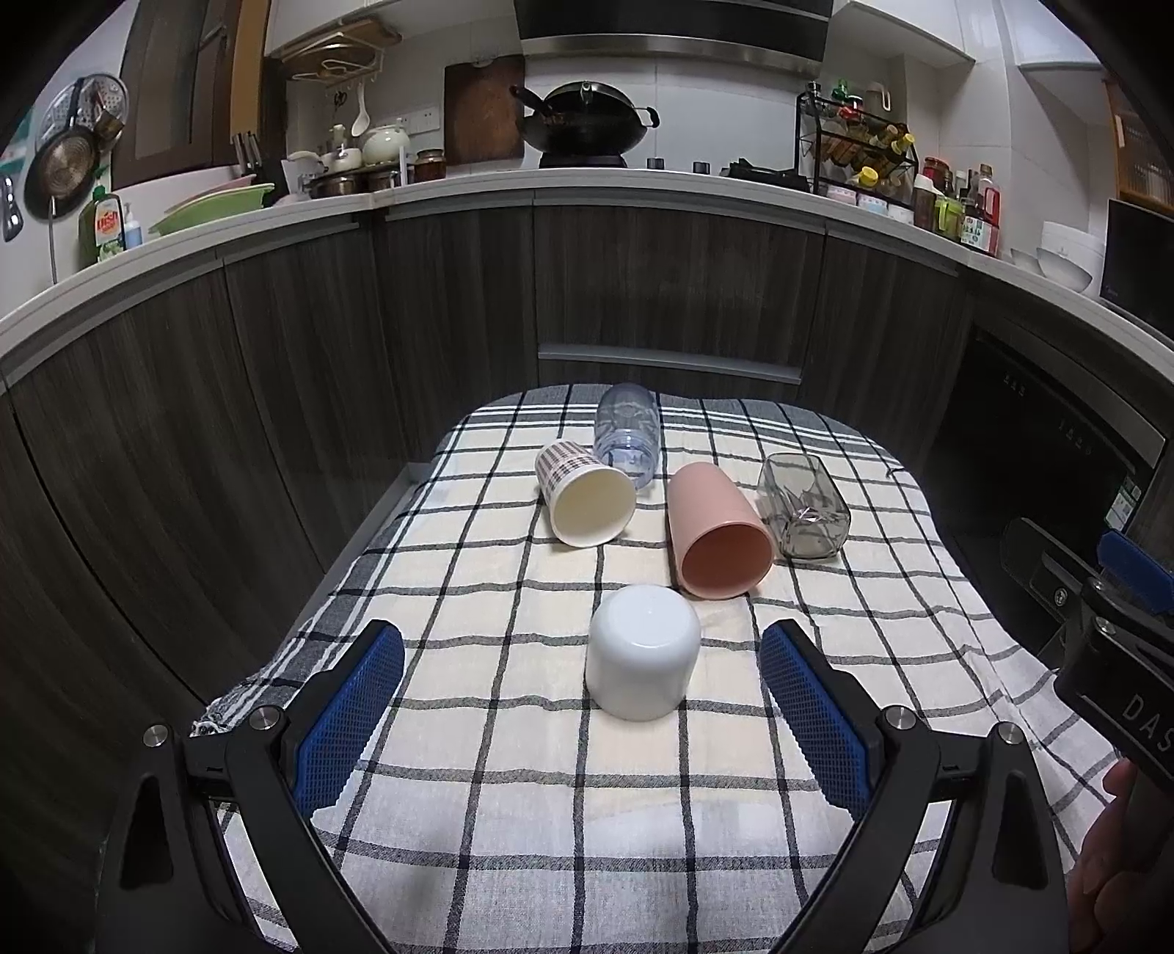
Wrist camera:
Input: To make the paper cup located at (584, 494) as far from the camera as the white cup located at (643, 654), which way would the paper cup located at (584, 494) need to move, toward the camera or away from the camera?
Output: Toward the camera
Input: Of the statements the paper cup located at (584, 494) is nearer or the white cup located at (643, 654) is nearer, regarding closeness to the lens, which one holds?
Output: The white cup is nearer
